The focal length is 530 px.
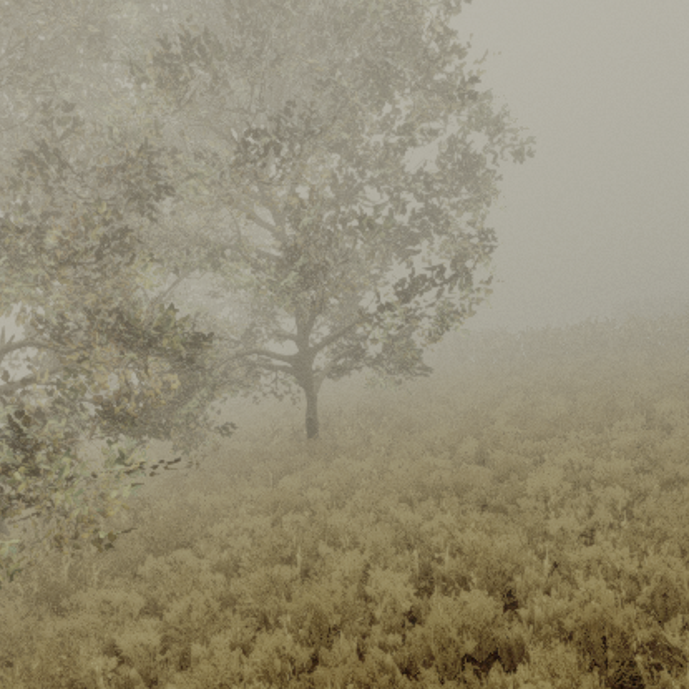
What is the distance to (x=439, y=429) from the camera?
1381cm

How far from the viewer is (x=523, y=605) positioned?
18.4 ft

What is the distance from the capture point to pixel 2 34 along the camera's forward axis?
388 inches

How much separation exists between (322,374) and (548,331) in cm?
1803

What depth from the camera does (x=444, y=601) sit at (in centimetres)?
562

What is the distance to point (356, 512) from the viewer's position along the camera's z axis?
882cm

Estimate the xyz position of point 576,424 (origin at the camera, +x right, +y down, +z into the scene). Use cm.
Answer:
(541, 195, 1311)

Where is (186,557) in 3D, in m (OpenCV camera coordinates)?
(-2.40, 3.23, 7.62)

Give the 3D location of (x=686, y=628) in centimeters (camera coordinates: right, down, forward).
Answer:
(305, 258, 498)

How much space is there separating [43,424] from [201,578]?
4.08 meters

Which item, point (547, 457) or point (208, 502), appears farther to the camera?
point (547, 457)

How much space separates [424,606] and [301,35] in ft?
35.3

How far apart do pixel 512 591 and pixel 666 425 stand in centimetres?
784

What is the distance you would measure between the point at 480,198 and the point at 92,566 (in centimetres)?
1240

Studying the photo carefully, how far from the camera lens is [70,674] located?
4.69 meters

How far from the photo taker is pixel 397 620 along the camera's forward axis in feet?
18.0

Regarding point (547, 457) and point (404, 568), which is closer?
point (404, 568)

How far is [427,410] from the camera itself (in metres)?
16.9

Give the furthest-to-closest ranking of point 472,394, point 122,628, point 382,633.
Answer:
point 472,394
point 122,628
point 382,633

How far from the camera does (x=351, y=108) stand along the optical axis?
11.4 meters

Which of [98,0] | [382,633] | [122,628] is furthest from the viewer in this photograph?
[98,0]

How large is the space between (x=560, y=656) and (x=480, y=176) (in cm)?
1098

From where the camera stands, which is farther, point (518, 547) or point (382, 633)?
point (518, 547)
